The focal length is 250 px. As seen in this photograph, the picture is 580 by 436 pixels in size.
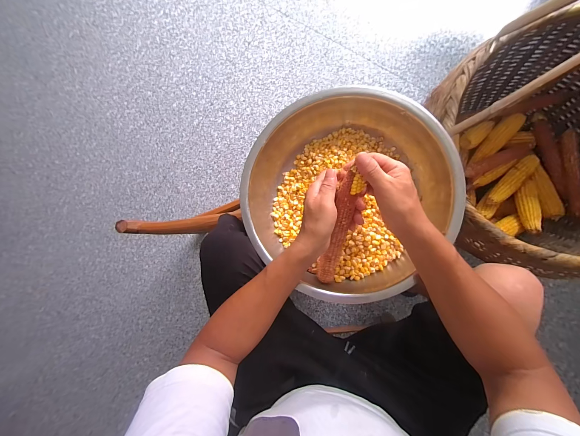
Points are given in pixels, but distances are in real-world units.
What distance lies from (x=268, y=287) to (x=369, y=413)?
240mm

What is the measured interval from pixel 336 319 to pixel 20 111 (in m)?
1.61

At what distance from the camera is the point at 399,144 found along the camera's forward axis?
477mm

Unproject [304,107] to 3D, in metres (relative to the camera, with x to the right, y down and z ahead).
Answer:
(0.026, -0.204, 0.455)

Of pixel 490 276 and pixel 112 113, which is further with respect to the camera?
pixel 112 113

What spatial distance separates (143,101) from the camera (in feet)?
3.34

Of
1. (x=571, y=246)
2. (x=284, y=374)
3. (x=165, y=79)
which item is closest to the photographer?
(x=284, y=374)

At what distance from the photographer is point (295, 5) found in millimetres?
900

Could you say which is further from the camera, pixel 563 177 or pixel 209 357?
pixel 563 177

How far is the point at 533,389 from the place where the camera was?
0.904 feet

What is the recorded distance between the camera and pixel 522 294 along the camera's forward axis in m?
0.35

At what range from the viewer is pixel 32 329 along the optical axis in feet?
3.50

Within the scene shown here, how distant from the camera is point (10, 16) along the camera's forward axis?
44.91 inches

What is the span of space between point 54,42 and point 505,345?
5.905ft

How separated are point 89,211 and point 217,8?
979 mm

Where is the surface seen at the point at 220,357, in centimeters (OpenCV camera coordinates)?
(-10.0, 19.9, 35.3)

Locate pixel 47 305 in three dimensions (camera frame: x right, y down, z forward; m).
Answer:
(-1.052, 0.382, 1.067)

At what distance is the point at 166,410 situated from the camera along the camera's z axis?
268 millimetres

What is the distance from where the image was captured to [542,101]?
652 mm

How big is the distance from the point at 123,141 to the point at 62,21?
0.64 meters

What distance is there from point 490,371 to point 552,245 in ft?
1.74

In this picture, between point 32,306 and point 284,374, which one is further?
point 32,306

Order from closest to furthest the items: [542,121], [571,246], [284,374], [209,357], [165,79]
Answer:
[209,357]
[284,374]
[571,246]
[542,121]
[165,79]
